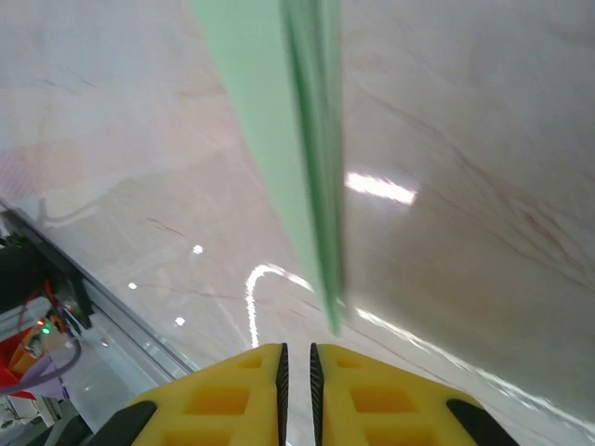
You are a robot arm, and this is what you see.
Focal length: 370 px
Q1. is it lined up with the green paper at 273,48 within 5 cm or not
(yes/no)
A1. no

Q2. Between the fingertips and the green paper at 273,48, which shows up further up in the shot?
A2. the green paper at 273,48

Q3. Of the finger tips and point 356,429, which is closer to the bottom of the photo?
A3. point 356,429

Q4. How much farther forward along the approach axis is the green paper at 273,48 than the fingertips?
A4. around 1.4 in

